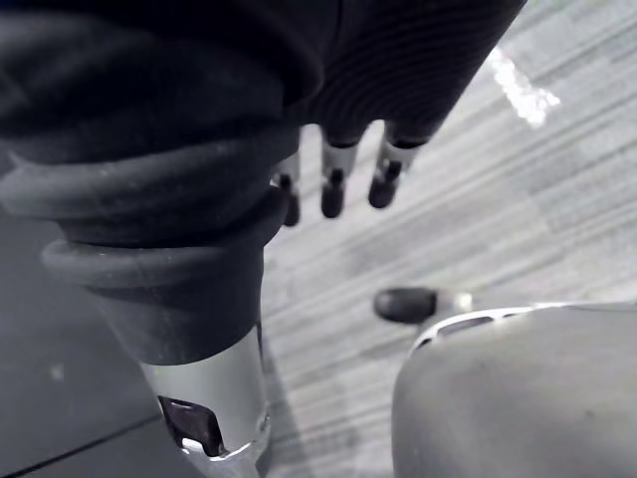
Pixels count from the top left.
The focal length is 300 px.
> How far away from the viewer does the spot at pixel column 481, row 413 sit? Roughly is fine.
4 inches
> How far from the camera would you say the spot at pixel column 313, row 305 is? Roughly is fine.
25 inches
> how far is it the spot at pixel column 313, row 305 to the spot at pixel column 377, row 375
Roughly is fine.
7 inches
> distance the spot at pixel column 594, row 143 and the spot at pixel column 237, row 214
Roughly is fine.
25 inches
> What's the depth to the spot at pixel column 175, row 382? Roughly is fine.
3 inches
